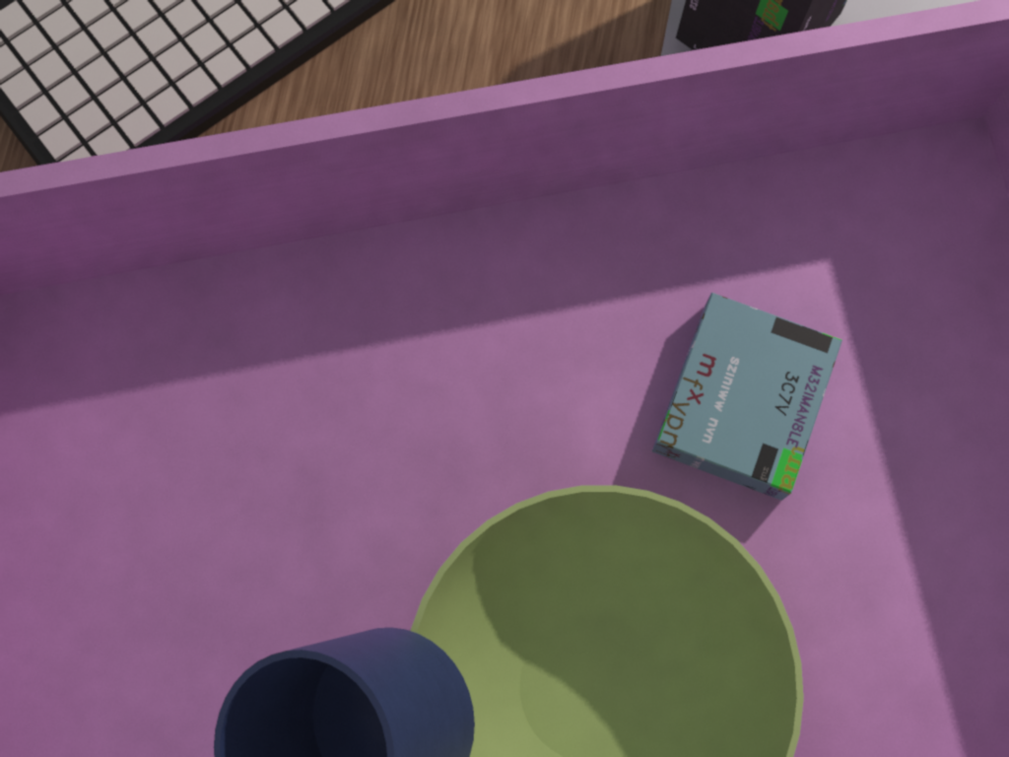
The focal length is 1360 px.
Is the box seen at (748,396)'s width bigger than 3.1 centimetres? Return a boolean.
True
